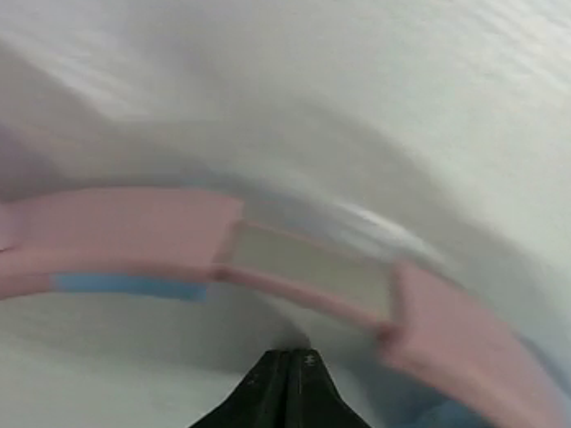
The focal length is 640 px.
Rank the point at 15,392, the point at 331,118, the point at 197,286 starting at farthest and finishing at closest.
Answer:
the point at 15,392, the point at 331,118, the point at 197,286

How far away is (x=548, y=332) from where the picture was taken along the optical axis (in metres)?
0.147

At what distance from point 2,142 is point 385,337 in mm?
79

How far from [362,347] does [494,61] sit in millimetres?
67

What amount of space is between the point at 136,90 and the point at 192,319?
0.050 m

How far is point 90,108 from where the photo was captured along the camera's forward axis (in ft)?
0.399

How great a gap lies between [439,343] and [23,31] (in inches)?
3.56

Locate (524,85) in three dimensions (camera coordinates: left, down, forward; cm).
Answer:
(-4.6, -2.4, 12.4)

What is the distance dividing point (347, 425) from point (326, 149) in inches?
2.21

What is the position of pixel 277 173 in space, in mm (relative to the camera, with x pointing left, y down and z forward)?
(1, -8, 128)

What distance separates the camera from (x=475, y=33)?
0.393 ft

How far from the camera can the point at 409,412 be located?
15.4cm

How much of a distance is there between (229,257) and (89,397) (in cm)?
6.6

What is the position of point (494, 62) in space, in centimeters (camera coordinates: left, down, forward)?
(-3.9, -2.8, 12.2)

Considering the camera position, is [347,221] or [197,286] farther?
[347,221]

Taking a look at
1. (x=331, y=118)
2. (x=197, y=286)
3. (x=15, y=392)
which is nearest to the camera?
(x=197, y=286)

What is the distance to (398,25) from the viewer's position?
119 mm

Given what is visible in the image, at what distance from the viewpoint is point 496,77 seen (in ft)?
0.404

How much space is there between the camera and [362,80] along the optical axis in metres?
0.122

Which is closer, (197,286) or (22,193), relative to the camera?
(197,286)

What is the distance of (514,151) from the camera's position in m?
0.129

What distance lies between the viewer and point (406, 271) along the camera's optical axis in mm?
121

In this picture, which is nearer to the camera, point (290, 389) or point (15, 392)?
point (290, 389)
